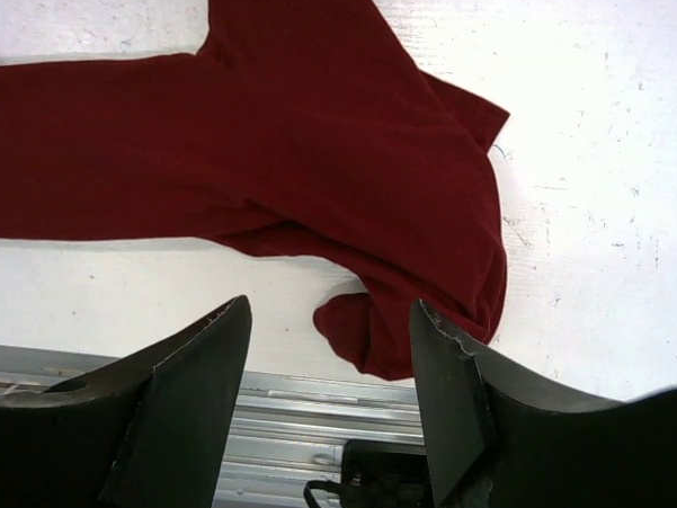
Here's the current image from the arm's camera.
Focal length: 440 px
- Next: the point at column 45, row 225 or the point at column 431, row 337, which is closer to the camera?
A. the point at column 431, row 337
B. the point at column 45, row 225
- A
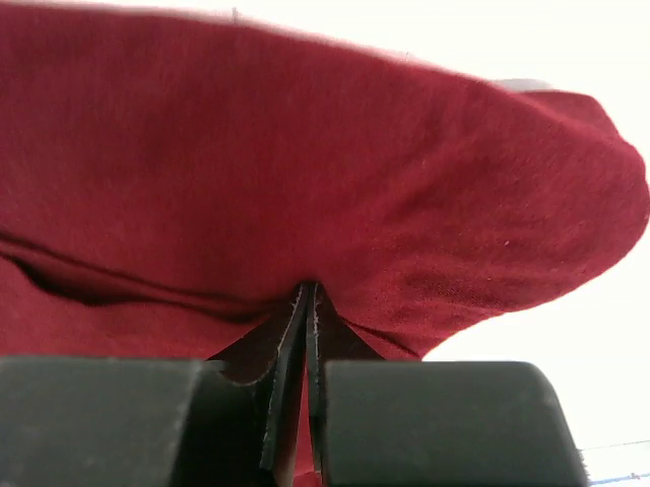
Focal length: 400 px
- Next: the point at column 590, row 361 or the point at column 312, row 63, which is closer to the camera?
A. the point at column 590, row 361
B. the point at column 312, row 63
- B
